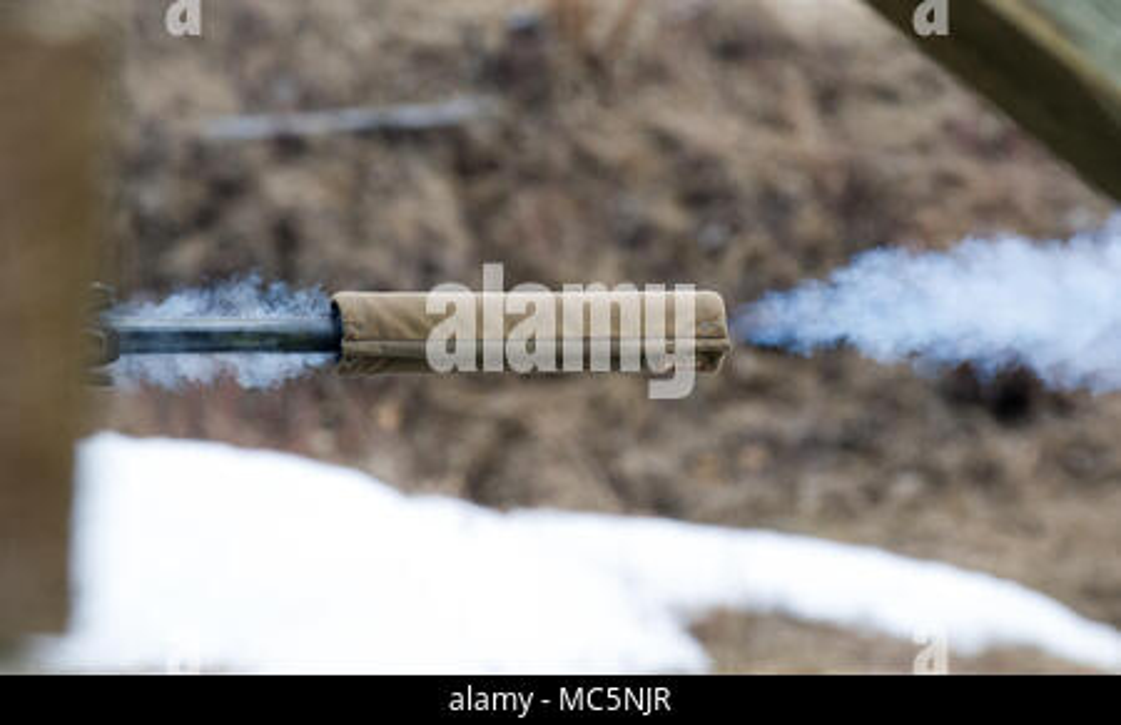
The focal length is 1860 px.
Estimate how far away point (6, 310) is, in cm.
77.6
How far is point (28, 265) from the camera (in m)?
0.791
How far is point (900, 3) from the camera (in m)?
0.932
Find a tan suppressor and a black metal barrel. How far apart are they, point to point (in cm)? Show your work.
Tan suppressor: pixel (534, 327), depth ≈ 117.0 cm
Black metal barrel: pixel (225, 335), depth ≈ 119.6 cm
Offset across the image ≈ 19.9 cm
Depth offset = 119.6 - 117.0 = 2.6 cm
Straight-line distance = sqrt(offset across the image^2 + depth offset^2) = sqrt(19.9^2 + 2.6^2) = 20.1 cm
